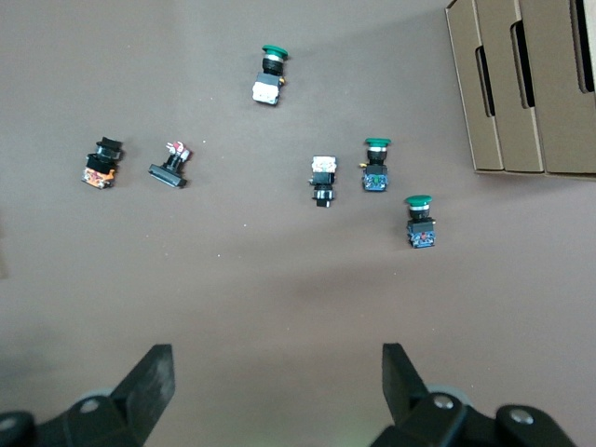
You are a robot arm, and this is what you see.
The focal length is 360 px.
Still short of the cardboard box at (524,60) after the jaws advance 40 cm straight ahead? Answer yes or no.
No.
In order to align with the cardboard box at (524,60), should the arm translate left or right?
I'd say right.
